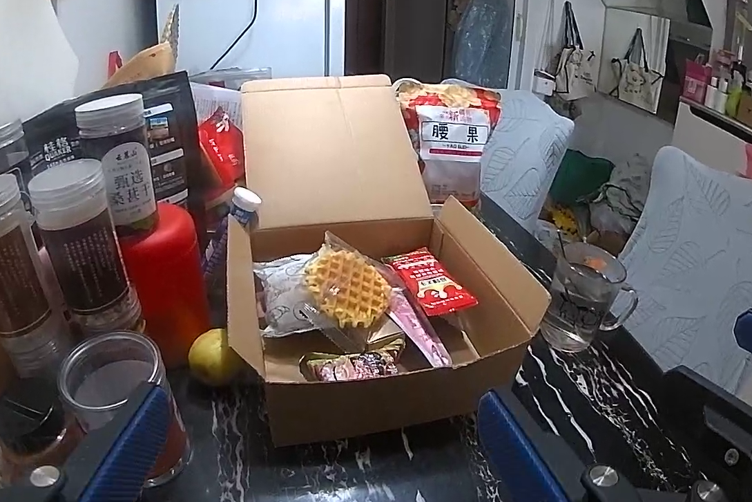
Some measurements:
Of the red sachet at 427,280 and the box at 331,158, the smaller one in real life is the red sachet.
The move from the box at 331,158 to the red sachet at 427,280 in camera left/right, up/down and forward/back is 4 inches right, 6 inches down and 3 inches back.
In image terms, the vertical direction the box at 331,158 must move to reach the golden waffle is down.
